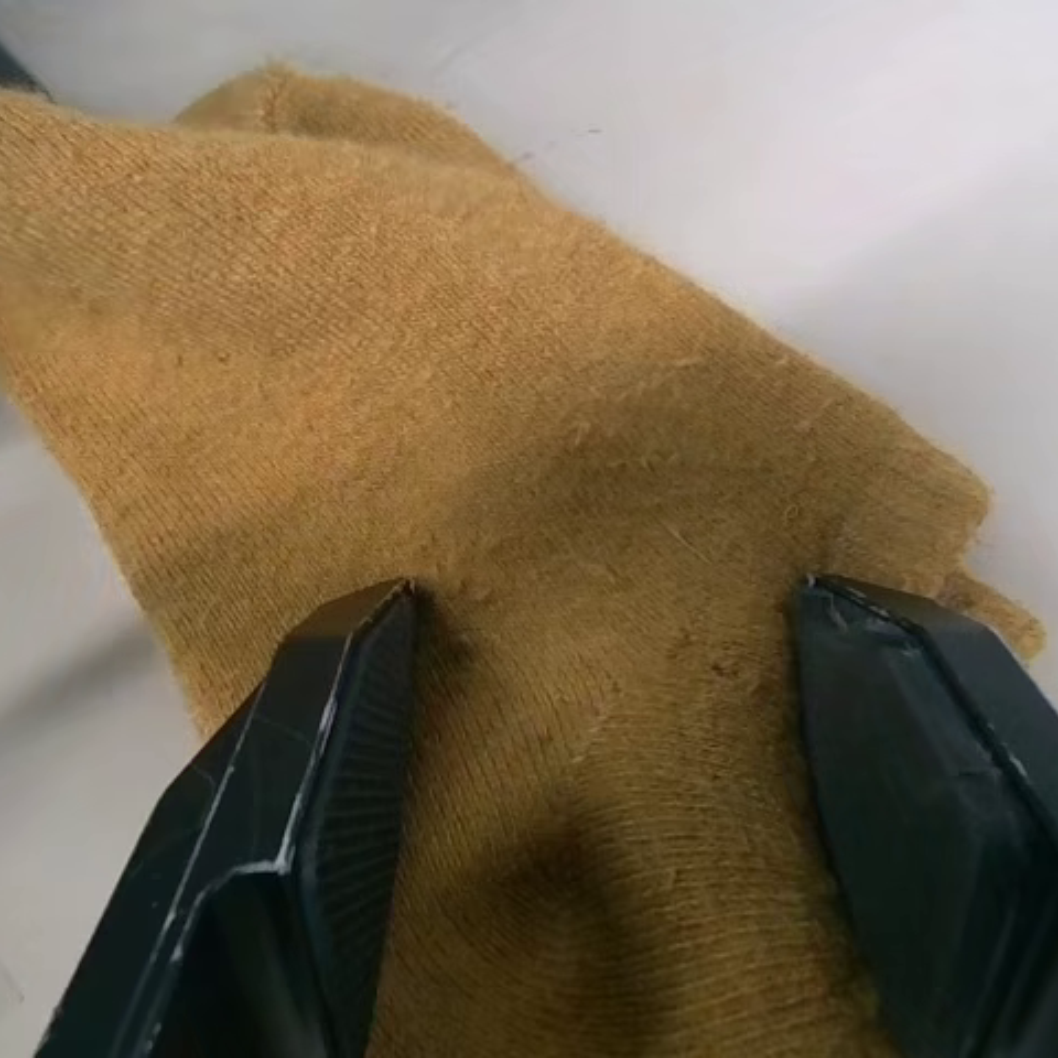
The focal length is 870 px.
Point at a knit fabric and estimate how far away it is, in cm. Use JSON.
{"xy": [318, 353], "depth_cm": 10.2}
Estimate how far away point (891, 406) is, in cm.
10.5
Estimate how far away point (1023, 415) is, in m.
0.108
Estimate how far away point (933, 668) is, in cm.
7.1
